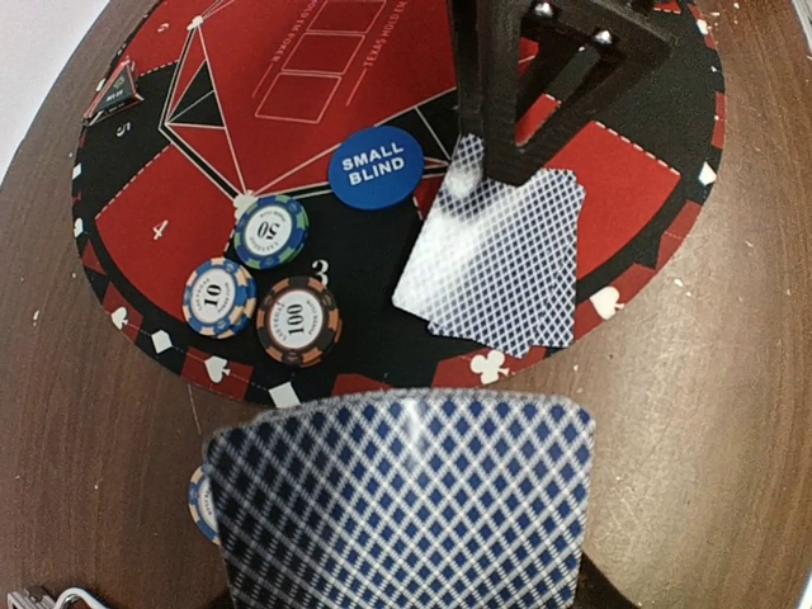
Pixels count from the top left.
Q1. Do the fingers need to come up or go down in the wrist cam's view to aim at the blue-lattice-backed playing card near (x=419, y=497)?
A1. up

Q2. left or right of the gripper, the blue button disc?
A2. left

Q3. Find how much the blue button disc is above or below the end effector axis, per the wrist camera.
A3. 0.071 metres up

